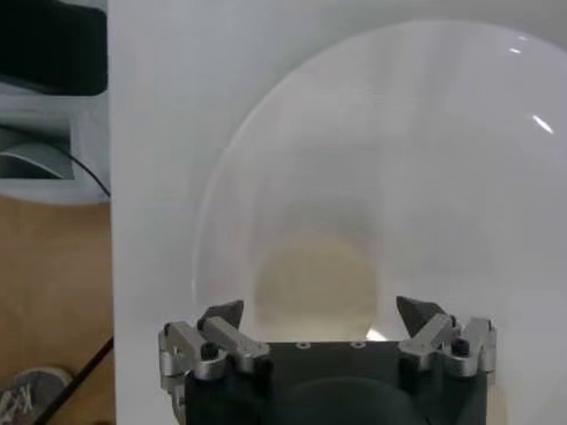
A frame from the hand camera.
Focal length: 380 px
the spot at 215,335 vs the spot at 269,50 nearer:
the spot at 215,335
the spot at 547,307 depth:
24.3 cm
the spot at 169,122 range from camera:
26.3 cm
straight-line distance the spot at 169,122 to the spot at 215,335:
15.5 cm
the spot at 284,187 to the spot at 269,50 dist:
9.5 cm
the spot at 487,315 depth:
24.7 cm
